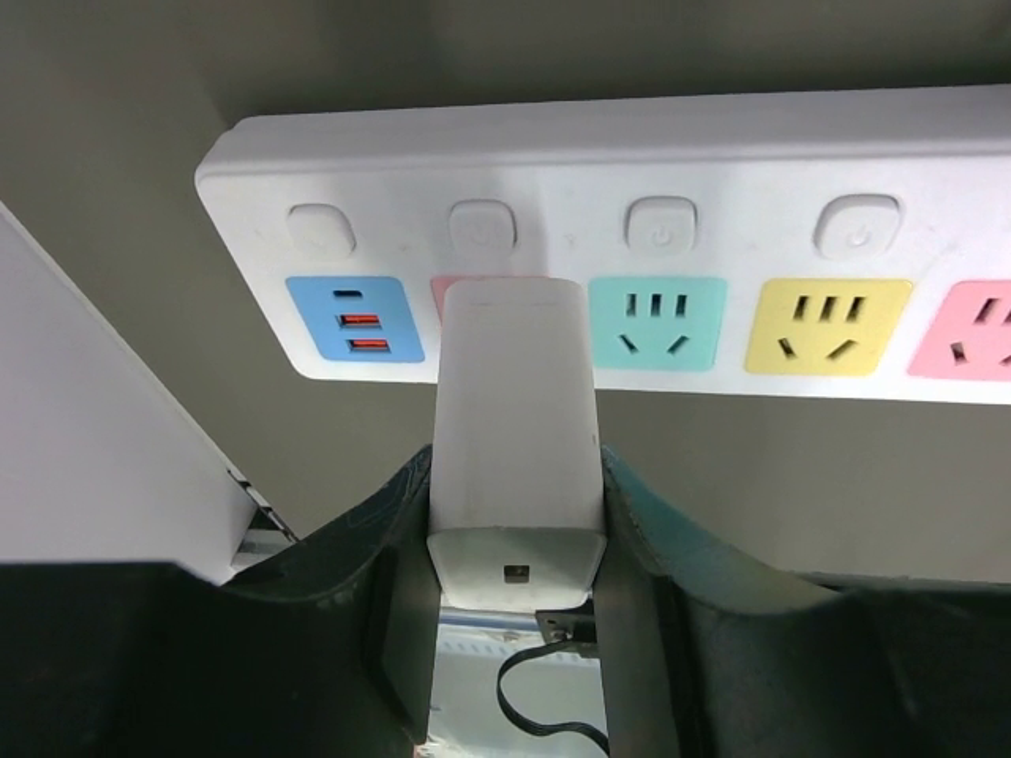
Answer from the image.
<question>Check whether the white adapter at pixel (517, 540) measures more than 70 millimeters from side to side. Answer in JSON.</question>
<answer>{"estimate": false}</answer>
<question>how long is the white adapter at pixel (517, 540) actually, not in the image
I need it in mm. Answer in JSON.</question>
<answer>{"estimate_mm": 71}</answer>
